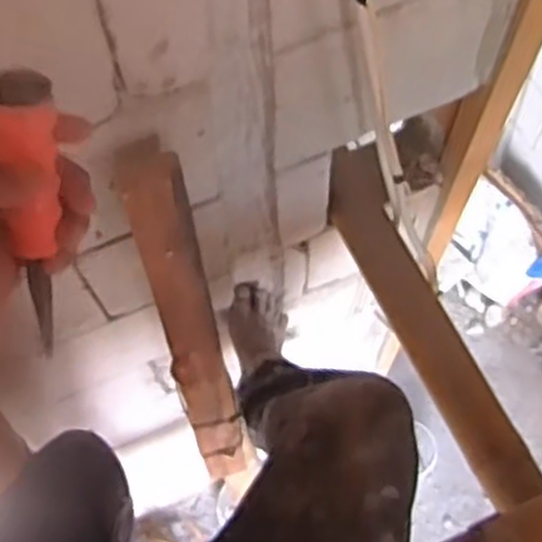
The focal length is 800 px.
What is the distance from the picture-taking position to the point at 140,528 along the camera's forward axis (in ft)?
7.124

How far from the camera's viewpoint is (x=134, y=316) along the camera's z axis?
1.006m

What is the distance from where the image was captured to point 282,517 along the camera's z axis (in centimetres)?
67.1

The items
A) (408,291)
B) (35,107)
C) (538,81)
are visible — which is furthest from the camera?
(538,81)

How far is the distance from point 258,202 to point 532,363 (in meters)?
1.702

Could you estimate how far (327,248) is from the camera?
1.080 meters

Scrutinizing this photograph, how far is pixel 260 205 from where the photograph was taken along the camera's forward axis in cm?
90.1

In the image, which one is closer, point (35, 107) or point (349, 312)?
point (35, 107)

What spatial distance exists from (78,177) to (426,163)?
65.0 cm

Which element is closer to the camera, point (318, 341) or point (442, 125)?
point (442, 125)

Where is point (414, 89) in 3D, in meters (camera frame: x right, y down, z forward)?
(0.143, -0.180, 0.810)

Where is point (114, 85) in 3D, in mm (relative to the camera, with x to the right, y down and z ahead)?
(-116, -137, 602)

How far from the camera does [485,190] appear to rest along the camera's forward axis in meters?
2.313

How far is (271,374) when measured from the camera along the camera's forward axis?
107.7cm

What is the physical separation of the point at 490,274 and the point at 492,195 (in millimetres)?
261

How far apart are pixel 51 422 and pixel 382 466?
2.017 feet

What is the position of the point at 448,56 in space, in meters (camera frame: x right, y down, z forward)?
(0.170, -0.205, 0.779)

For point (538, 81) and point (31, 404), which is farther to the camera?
point (538, 81)

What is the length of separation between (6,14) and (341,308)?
2.930 ft

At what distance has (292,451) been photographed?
2.358 ft

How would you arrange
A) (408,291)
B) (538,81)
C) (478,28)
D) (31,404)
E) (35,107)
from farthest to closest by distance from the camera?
(538,81) → (31,404) → (408,291) → (478,28) → (35,107)

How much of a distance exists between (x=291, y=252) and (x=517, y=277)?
1429 mm

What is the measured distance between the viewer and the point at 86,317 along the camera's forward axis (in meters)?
0.934
